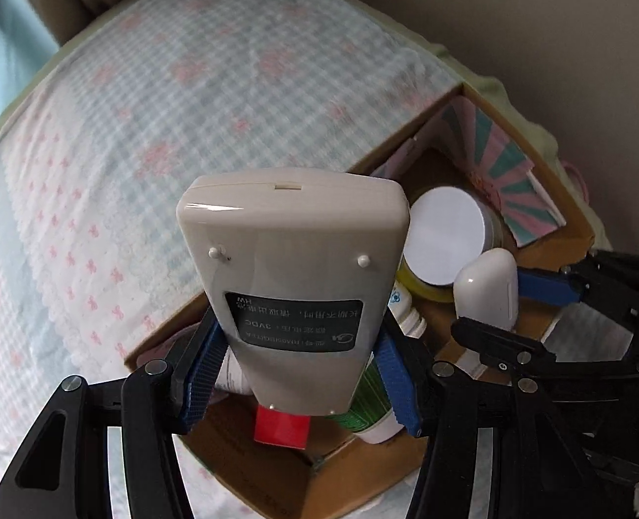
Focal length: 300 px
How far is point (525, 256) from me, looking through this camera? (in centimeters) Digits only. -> 23.2
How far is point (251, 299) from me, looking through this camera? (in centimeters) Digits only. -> 8.0
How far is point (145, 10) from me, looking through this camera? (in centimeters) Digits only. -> 30.4
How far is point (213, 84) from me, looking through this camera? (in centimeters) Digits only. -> 28.1
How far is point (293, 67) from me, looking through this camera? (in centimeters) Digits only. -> 28.5
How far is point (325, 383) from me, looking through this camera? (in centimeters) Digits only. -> 12.1
